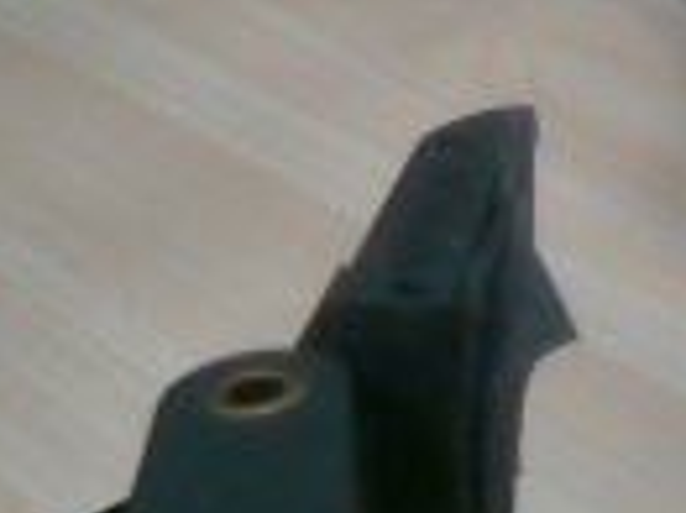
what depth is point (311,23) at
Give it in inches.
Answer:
12.1 in
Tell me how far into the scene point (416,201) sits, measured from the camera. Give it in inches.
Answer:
3.4 in
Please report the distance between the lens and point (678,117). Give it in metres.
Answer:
0.256 m
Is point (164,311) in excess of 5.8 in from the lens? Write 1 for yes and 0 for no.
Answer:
1
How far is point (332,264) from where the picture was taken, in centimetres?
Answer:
24.2 cm
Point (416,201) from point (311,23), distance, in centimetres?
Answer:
22.8 cm
